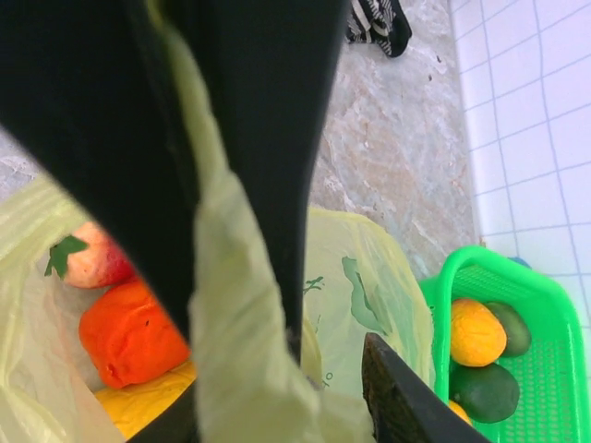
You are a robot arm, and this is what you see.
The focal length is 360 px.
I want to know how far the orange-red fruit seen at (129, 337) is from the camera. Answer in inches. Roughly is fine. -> 9
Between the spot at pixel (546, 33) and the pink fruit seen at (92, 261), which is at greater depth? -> spot at pixel (546, 33)
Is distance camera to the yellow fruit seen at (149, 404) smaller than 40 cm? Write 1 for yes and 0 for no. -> 1
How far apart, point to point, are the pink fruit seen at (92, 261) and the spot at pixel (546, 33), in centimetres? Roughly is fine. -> 66
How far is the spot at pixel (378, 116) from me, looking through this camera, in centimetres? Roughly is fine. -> 48
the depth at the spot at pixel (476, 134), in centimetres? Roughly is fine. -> 61
